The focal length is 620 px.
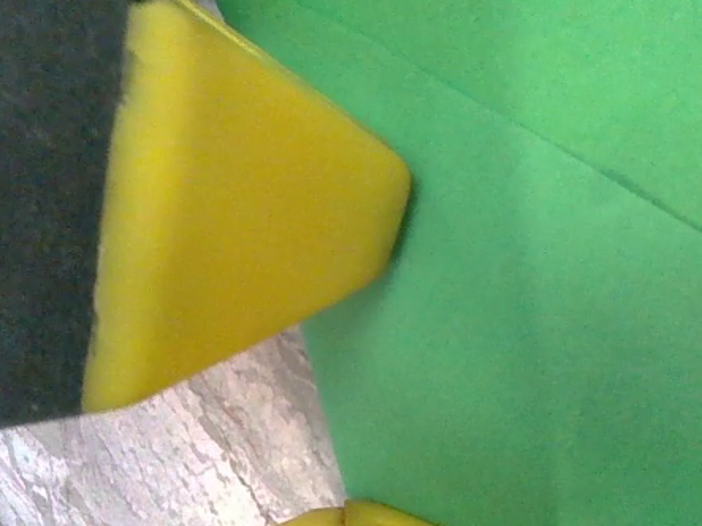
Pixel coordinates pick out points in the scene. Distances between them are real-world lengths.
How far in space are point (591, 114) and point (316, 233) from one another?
0.102ft

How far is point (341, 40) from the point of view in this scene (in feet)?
0.266

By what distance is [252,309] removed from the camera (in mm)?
61

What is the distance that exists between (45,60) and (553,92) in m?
0.049

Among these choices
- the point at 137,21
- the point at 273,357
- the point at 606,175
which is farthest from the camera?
the point at 273,357

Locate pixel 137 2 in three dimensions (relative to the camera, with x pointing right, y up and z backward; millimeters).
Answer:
(-15, 18, -44)

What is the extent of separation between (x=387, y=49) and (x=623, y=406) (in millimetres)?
50

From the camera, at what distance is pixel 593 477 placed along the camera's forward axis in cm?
7.0

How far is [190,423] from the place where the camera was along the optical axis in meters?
0.113

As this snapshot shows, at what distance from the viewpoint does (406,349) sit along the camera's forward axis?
3.25 inches

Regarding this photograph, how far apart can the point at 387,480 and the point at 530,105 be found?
54 mm

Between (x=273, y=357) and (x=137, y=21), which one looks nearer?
(x=137, y=21)

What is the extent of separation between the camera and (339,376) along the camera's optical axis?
0.295 ft

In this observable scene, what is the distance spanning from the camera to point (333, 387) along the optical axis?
3.59 inches

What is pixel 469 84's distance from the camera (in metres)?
0.072

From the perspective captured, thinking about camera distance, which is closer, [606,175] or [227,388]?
[606,175]

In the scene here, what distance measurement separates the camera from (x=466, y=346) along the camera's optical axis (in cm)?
7.7

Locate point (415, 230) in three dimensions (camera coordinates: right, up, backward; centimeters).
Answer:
(0.8, 0.4, -7.9)

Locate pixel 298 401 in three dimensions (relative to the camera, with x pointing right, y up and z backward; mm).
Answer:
(-8, -22, -96)

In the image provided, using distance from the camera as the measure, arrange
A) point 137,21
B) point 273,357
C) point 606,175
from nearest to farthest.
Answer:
point 137,21 → point 606,175 → point 273,357

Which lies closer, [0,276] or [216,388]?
[0,276]
